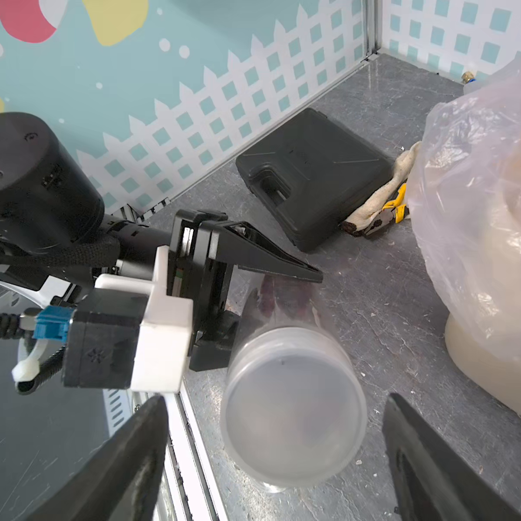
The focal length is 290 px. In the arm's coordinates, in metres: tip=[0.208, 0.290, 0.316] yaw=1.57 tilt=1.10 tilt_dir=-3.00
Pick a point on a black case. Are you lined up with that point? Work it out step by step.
Black case: pixel (314, 170)
Going straight down, the gripper lands at: (293, 426)
Error right in the picture ≈ -0.003 m
Error up in the picture ≈ 0.373 m
Picture right, in the arm's axes = (cos(yaw), sin(yaw)) = (cos(1.57), sin(1.57)) = (0.001, 1.000)
Picture up, in the arm's axes = (-sin(yaw), cos(yaw)) = (-1.000, 0.001)
Move = error right × picture right + error up × picture up = -0.003 × (0.001, 1.000) + 0.373 × (-1.000, 0.001) = (-0.373, -0.003) m
Goal = tip + move = (0.208, 0.290) + (-0.373, -0.003) = (-0.165, 0.287) m
Length of the move = √((-0.373)² + (-0.003)²) = 0.373 m
Lined up (within 0.02 m)? 0.373 ≥ 0.02, so no
